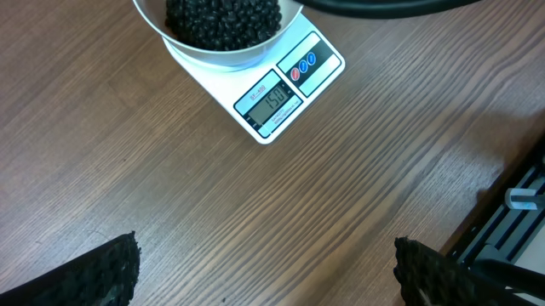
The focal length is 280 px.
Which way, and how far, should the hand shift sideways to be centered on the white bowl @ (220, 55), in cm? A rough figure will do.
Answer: 5 cm left
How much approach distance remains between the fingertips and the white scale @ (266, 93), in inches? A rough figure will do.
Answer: about 10 in
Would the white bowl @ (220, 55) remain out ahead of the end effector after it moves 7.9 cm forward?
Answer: yes
